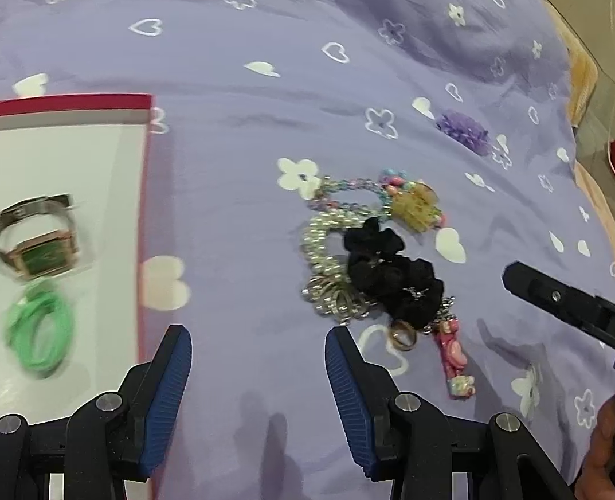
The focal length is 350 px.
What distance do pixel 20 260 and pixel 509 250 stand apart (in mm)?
422

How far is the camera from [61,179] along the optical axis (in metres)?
0.20

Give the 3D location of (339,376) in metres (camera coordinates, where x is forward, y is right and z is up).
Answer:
(0.102, 0.010, -0.038)

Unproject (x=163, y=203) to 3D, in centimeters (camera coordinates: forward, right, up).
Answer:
(22.4, -9.7, 3.1)

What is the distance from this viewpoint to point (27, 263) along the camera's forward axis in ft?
0.50

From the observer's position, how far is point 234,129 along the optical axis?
0.940 feet

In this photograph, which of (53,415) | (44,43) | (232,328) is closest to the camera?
(53,415)

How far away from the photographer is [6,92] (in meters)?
0.22

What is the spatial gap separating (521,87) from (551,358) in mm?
588

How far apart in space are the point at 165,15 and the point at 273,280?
1.123ft

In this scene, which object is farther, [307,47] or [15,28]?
[307,47]

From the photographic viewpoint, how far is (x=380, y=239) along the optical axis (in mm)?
235

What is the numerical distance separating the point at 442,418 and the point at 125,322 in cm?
16.2

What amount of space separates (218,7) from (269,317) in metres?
0.39

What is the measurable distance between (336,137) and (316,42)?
19.2cm

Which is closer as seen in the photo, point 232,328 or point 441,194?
point 232,328

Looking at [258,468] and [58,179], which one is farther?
[58,179]

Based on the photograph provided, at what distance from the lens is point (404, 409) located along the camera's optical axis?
7.7 centimetres

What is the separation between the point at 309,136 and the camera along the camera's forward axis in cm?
31.2

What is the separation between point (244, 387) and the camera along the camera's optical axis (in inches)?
6.81

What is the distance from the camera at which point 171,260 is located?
0.664 feet

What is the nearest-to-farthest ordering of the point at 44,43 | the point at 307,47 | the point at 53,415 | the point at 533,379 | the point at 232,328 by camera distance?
the point at 53,415 → the point at 232,328 → the point at 533,379 → the point at 44,43 → the point at 307,47

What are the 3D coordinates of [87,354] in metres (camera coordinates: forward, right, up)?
(0.152, -0.112, -0.055)
